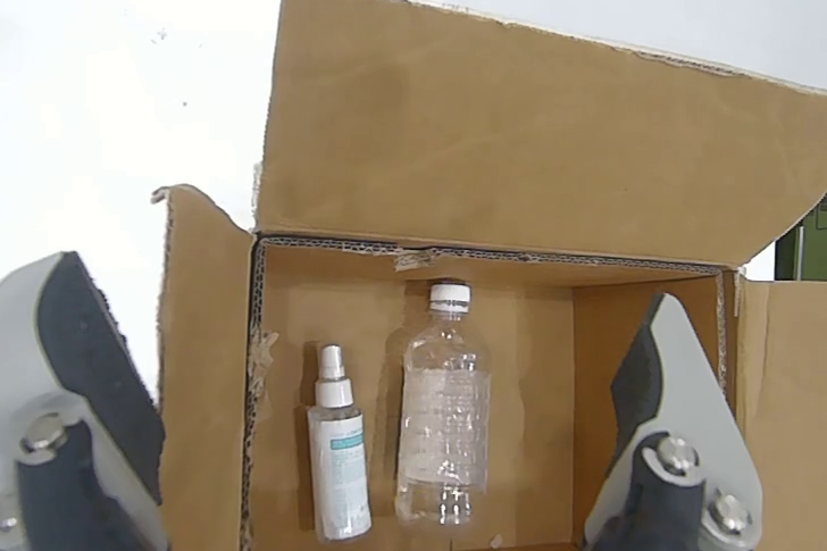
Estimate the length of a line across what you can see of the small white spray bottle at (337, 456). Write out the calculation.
Physical size ≈ 13.7 cm
Endpoints: (329, 344), (344, 540)
Apparent size = √((344 - 329)² + (540 - 344)²) = 197 px
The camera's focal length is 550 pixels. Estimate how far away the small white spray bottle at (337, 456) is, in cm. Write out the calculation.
Distance from the camera = focal length · physical size / apparent size = 550 · 13.7 / 197 = 38.2 cm
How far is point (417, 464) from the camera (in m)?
0.399
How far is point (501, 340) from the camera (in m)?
0.461
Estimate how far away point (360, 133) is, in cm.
21.8
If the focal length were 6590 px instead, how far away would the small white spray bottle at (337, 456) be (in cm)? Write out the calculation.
Distance from the camera = focal length · physical size / apparent size = 6590 · 13.7 / 197 = 458.3 cm
